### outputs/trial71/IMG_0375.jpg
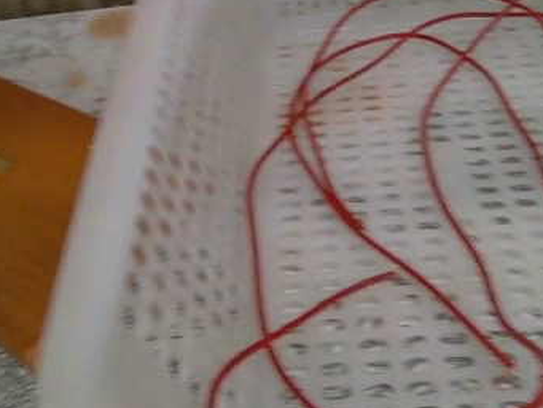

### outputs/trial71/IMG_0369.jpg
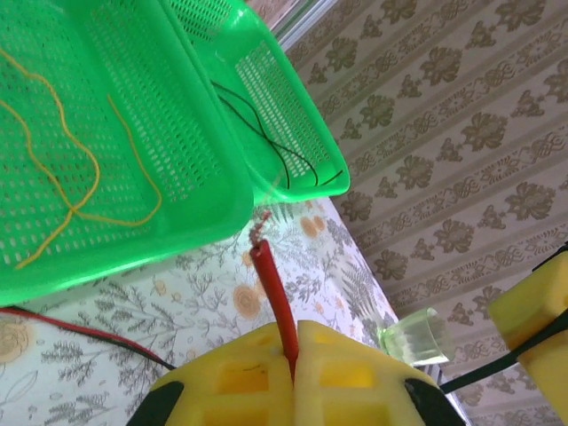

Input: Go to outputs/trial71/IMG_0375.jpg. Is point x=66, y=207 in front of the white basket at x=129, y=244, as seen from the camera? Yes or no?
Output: no
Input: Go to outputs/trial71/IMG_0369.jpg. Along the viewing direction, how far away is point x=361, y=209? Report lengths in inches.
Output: 28.7 inches
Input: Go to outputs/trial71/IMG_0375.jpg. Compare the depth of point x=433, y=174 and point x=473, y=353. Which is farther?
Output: point x=433, y=174
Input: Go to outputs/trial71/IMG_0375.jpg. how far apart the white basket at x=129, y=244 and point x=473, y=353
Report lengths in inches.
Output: 5.7 inches
